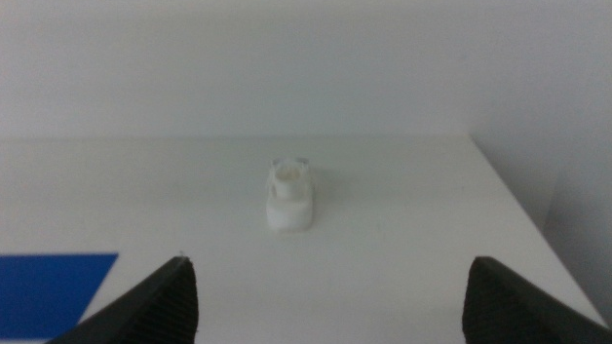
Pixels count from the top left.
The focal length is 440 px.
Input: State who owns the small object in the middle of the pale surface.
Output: The photo can't tell me who owns it.
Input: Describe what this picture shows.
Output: A small white object, which looks like a shoe, sits on a pale flat surface with a blue patch at the left edge and two dark gripper fingers in the foreground.
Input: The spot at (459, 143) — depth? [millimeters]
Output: 622
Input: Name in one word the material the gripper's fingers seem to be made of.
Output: Rubber
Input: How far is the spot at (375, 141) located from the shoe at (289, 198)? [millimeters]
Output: 239
